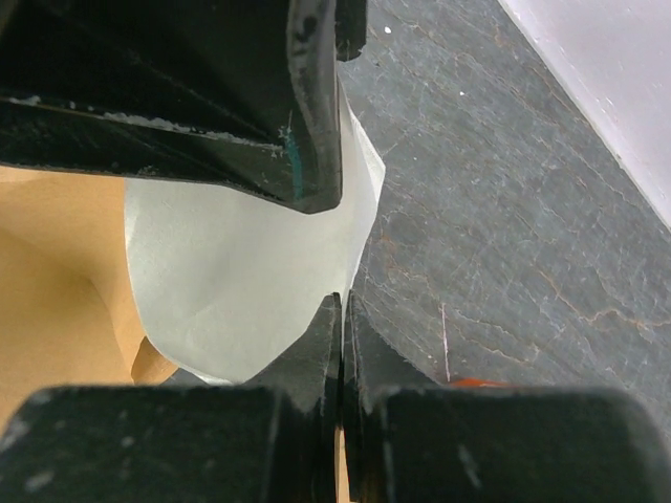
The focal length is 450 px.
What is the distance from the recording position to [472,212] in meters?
0.438

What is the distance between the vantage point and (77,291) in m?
0.236

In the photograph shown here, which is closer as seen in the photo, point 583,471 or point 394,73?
point 583,471

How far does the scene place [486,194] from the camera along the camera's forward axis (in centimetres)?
44.7

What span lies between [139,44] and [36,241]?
0.181 meters

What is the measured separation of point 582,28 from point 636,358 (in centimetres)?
35.8

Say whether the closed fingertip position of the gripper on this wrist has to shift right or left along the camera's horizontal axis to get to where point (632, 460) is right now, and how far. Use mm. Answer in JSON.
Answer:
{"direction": "right", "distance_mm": 18}

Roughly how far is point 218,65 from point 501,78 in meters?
0.486

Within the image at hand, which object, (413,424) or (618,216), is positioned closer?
(413,424)

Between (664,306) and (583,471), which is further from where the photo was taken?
(664,306)

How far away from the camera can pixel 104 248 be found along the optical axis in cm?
21.9

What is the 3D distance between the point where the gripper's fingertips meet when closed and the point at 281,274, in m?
0.023

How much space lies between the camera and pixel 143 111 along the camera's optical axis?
72mm

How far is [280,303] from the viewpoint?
0.498ft

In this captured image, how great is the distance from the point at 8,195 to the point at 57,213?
0.019 metres

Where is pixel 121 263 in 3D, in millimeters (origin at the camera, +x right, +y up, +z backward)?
(-102, -6, -218)

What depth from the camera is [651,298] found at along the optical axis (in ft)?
1.594

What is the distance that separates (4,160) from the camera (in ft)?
0.249

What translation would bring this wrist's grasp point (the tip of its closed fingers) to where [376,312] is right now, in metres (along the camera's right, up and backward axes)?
(0.033, -0.036, -0.241)

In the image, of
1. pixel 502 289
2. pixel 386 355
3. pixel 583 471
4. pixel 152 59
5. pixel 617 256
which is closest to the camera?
pixel 583 471

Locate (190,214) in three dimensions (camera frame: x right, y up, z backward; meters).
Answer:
(-0.045, 0.012, -0.143)

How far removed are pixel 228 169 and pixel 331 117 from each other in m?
0.030

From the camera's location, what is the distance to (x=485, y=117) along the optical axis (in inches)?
18.33

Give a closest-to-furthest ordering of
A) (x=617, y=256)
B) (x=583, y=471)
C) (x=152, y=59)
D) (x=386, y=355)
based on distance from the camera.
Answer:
(x=583, y=471)
(x=152, y=59)
(x=386, y=355)
(x=617, y=256)

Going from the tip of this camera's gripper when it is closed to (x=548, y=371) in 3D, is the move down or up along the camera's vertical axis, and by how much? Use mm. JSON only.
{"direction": "down", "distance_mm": 99}

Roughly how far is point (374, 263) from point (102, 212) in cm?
24.6

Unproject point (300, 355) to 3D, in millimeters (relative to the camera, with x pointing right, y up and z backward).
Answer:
(-7, -21, -93)
